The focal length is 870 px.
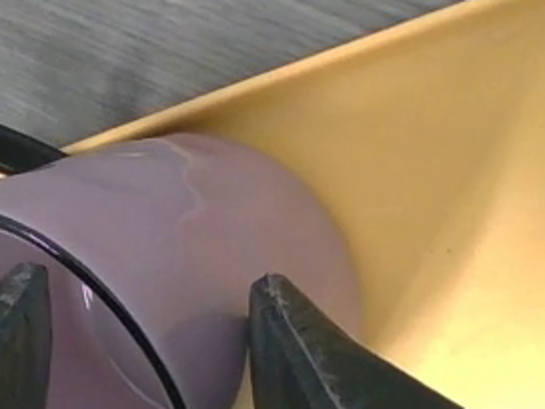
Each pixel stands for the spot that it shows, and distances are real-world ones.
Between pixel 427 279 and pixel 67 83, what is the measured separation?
0.356 feet

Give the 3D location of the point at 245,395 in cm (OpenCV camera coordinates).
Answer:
(-0.5, 3.3, 15.1)

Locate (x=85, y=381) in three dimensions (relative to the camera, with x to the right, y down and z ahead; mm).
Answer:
(-42, 40, 192)

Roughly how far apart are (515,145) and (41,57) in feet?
0.42

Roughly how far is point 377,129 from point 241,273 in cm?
5.7

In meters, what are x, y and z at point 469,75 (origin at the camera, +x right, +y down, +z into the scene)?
(0.041, -0.027, 0.188)

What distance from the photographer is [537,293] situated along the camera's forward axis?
19.4 cm

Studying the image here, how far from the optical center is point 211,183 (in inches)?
6.91

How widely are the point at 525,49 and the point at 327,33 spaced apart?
4.3cm

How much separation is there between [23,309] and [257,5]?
0.362ft

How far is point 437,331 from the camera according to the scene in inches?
8.11

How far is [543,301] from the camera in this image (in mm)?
194

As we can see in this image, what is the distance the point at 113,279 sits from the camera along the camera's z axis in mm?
130

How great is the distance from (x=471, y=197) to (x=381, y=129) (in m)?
0.02

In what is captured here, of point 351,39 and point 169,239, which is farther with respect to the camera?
point 351,39

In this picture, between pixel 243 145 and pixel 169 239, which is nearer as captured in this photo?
pixel 169 239

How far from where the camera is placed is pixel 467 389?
0.21 metres

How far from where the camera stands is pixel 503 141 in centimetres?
18.9

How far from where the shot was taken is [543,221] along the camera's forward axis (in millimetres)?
190

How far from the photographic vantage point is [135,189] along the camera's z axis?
0.16 m
